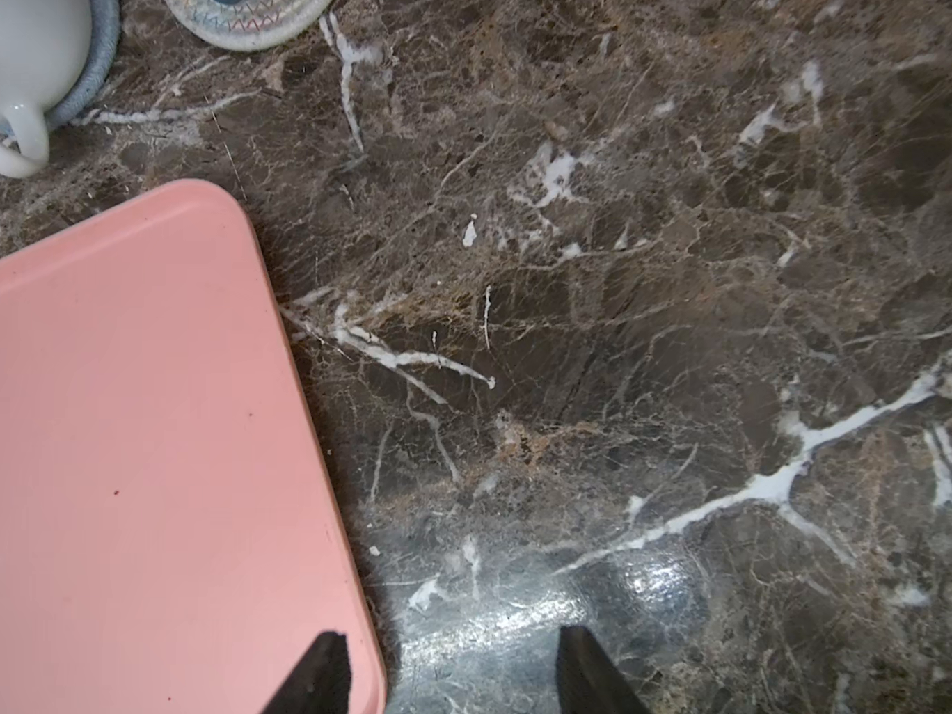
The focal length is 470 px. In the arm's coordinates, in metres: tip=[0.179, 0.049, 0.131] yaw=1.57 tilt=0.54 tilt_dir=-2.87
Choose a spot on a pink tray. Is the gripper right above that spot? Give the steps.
Pink tray: at (72, 572)
Spot straight below the gripper: (493, 517)
Gap right in the image ≈ -0.215 m
Gap up in the image ≈ -0.030 m
Image right, in the arm's axes = (cos(yaw), sin(yaw)) = (cos(1.57), sin(1.57)) = (0.001, 1.000)
Image up, in the arm's axes = (-sin(yaw), cos(yaw)) = (-1.000, 0.001)
Move = gap right × image right + gap up × image up = -0.215 × (0.001, 1.000) + (-0.030) × (-1.000, 0.001) = (0.030, -0.215) m
Target = tip + move = (0.179, 0.049) + (0.030, -0.215) = (0.209, -0.166) m
Distance to move = √(0.030² + (-0.215)²) = 0.217 m
Lined up (within 0.02 m)? 0.217 ≥ 0.02, so no
